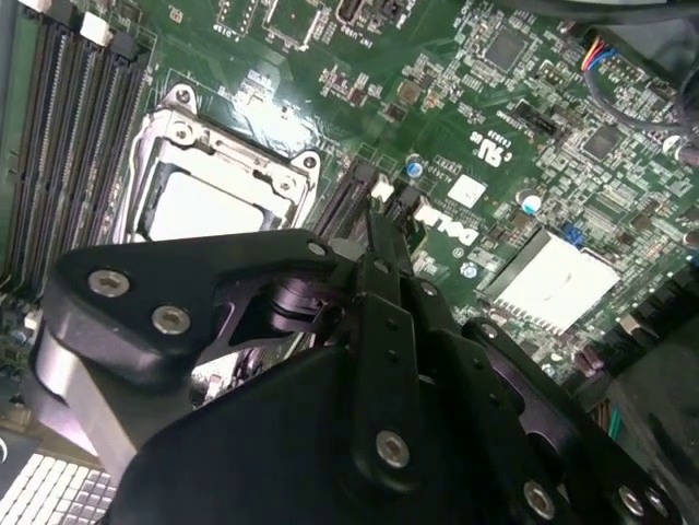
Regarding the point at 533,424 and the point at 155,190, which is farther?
the point at 155,190

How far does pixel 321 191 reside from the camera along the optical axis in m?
0.191

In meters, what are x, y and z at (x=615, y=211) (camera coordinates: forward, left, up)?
(0.196, -0.122, 0.022)

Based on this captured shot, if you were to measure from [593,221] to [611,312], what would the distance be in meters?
0.059

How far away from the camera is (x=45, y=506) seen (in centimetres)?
22.2

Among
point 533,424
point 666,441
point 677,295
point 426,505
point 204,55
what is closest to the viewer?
point 426,505

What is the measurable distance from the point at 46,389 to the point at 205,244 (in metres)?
0.040

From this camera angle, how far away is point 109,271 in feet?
0.248

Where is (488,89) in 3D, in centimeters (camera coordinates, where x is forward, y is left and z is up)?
(16.8, -5.5, 6.6)

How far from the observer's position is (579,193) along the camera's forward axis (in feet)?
0.627

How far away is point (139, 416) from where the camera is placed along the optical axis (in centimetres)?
6.6

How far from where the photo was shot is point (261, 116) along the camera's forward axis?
0.174 metres

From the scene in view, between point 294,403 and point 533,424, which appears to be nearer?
point 294,403

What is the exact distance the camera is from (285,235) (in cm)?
11.6

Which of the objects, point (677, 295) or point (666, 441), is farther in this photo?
point (677, 295)

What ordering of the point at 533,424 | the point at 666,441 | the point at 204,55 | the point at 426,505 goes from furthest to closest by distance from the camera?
the point at 666,441
the point at 204,55
the point at 533,424
the point at 426,505

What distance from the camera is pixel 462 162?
0.604 feet

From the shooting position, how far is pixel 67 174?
187 millimetres

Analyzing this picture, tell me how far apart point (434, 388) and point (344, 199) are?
113mm

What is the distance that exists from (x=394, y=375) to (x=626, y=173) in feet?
0.540

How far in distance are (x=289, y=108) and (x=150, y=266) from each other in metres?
0.111

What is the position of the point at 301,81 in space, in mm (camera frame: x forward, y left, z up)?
(167, 18, 69)

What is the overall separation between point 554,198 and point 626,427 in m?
0.115
